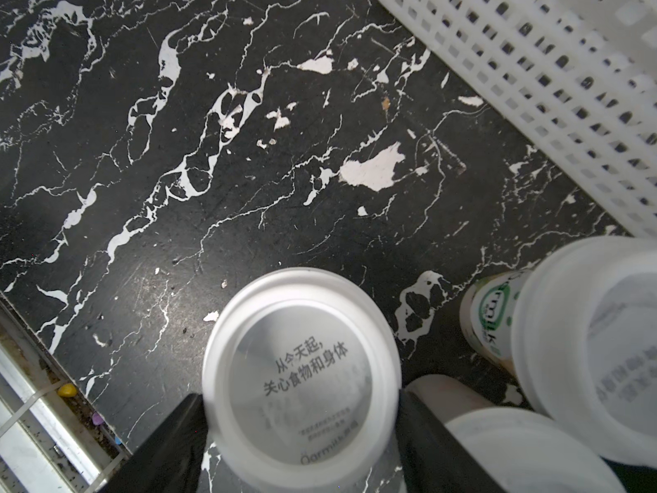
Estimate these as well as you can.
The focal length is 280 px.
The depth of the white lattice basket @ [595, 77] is 109 mm.
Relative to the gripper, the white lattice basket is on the right.
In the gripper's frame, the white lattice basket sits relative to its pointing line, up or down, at 95 mm up.
